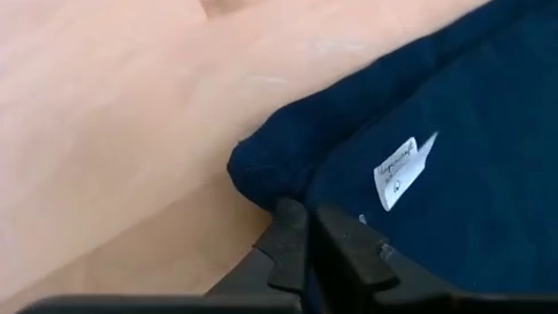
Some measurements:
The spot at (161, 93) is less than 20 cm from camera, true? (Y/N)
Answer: Y.
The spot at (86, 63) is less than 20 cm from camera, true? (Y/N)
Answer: Y.
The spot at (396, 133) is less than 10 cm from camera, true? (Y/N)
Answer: N.
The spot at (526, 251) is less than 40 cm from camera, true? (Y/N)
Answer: Y.
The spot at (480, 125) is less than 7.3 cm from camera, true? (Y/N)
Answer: N.
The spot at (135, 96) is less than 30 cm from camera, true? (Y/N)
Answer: Y.
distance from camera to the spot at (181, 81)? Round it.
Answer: About 12 cm.
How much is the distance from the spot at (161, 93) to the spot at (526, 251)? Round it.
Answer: About 19 cm.
